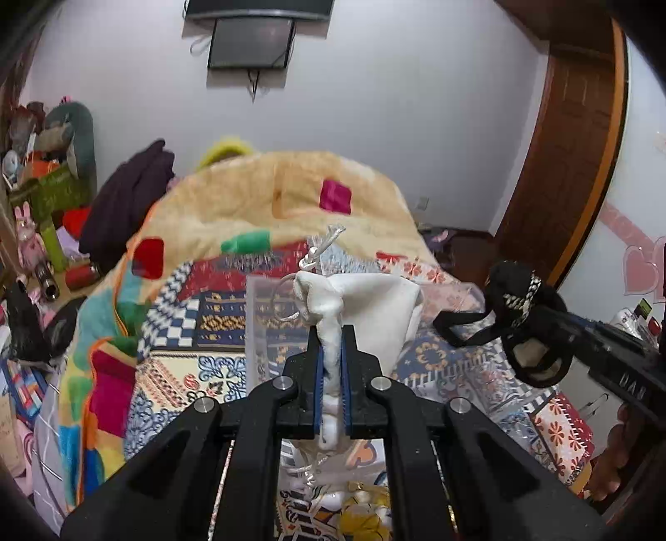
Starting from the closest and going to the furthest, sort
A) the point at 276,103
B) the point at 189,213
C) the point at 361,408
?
1. the point at 361,408
2. the point at 189,213
3. the point at 276,103

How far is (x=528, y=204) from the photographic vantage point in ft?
5.174

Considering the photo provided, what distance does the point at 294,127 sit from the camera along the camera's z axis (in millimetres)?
1210

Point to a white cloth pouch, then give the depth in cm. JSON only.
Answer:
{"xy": [366, 312], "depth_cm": 13.3}

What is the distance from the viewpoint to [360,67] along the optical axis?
1.051 metres

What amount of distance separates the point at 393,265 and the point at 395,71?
125.7 centimetres

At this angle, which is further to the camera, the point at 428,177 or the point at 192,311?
the point at 428,177

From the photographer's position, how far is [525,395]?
23.3cm

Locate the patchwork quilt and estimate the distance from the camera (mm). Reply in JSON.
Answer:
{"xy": [187, 362], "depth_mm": 200}

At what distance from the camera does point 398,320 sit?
14.1 cm

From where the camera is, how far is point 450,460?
2.01 inches

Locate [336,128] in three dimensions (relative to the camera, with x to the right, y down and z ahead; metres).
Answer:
(0.019, -0.774, 1.262)

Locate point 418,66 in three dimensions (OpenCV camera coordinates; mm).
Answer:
(493, -1172, 1079)

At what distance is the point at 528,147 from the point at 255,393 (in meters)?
2.385

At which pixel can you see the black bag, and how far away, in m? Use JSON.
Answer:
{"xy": [520, 308], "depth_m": 0.136}

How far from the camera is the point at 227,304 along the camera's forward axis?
278 millimetres

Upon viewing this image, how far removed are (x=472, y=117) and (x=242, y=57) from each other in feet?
4.812

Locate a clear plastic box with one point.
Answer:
(267, 329)

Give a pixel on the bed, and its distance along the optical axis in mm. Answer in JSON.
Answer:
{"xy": [233, 341], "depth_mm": 233}

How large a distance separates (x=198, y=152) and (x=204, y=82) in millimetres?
401

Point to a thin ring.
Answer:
(285, 302)

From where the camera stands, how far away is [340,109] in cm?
119.3

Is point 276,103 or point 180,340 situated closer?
point 180,340
